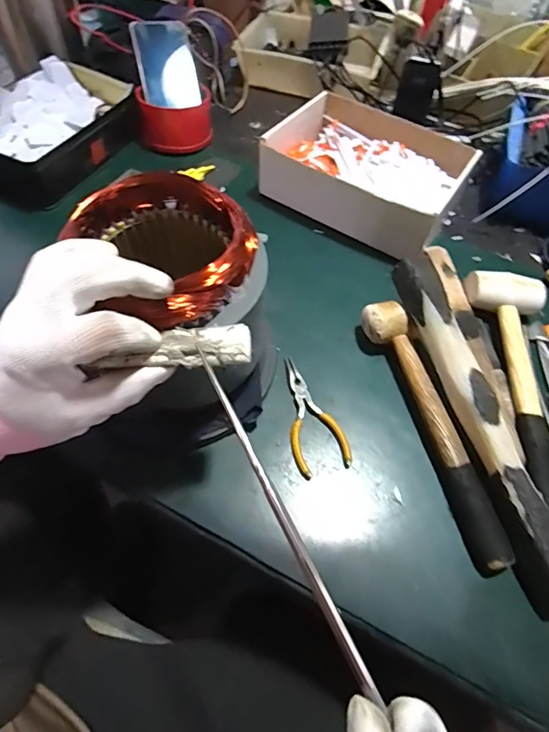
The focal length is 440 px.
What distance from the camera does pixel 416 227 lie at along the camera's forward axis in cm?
50.6

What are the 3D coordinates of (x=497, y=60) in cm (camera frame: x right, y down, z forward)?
(36.4, -49.9, 68.3)

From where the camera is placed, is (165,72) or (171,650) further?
(165,72)

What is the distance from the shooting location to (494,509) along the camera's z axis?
38.1 cm

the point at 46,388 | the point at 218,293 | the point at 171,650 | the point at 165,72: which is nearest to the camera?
the point at 46,388

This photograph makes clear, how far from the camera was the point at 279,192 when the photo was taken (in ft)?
1.906

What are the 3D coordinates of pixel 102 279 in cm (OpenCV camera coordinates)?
(-9.4, -4.8, 24.3)

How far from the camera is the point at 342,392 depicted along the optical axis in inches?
18.11

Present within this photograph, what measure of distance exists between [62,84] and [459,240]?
616 millimetres

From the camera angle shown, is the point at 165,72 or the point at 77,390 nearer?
the point at 77,390

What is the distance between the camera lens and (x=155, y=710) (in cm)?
48.8

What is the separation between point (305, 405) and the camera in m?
0.444

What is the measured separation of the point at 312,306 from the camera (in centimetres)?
52.5

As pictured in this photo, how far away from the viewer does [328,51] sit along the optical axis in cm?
70.3

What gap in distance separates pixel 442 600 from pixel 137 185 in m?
0.411

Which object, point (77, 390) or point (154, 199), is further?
point (154, 199)

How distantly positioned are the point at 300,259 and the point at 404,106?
319mm

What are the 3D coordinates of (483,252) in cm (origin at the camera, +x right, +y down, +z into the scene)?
(28.1, -15.3, 58.1)

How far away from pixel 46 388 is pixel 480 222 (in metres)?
0.589

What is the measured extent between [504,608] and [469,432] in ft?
0.456

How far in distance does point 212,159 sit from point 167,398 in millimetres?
432

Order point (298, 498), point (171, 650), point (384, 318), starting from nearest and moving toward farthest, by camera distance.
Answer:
point (298, 498) < point (384, 318) < point (171, 650)

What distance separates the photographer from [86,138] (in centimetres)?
56.8
